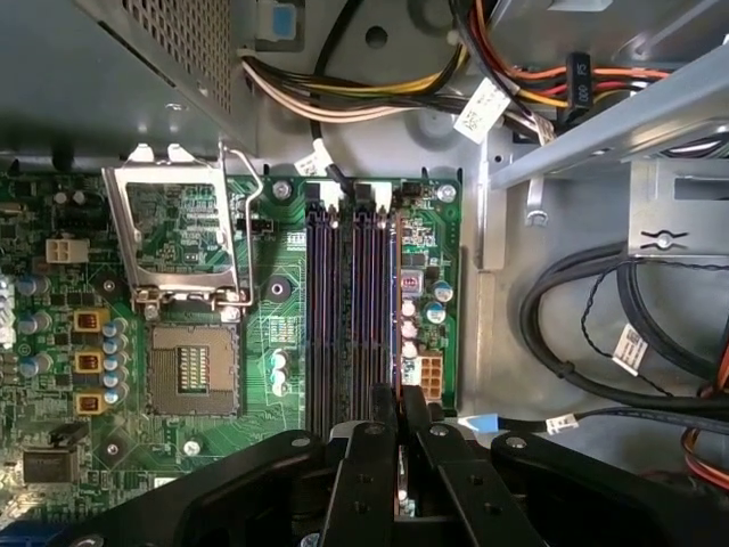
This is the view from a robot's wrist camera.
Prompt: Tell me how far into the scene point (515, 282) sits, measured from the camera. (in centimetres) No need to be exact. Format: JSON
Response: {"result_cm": 21}

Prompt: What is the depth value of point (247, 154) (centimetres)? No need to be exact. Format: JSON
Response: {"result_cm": 20}

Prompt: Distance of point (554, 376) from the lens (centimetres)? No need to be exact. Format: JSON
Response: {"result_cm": 22}

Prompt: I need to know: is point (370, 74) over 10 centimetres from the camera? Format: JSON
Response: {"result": true}

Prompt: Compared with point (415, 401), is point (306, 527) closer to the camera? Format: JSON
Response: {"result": true}

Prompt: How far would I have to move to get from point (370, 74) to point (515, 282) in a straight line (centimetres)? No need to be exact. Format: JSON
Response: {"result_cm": 12}

